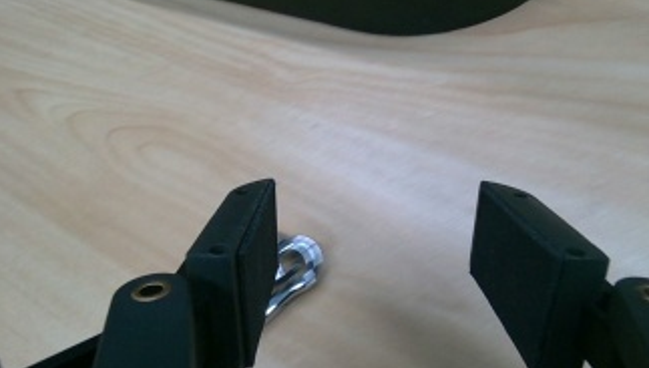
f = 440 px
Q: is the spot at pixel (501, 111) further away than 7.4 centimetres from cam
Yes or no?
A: Yes.
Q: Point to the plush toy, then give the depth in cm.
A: I can't see the plush toy here.
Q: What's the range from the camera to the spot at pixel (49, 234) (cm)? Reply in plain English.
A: The camera is 18.8 centimetres from the spot at pixel (49, 234).
